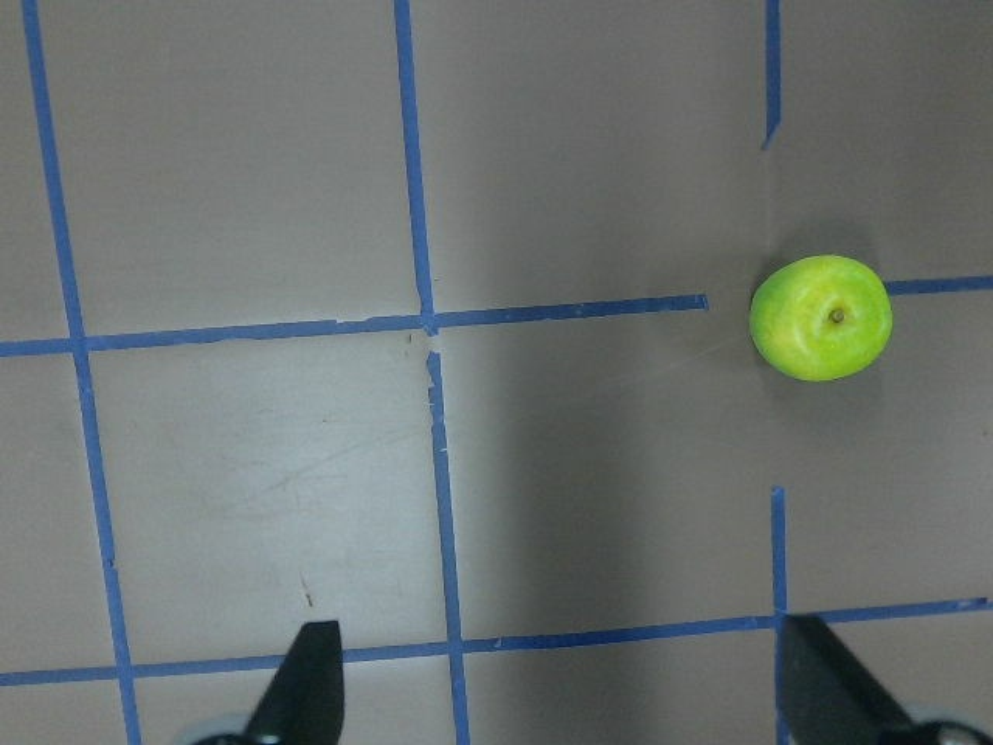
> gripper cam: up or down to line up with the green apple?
up
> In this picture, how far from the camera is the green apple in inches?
about 17.2 inches
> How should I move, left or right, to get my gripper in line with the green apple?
right
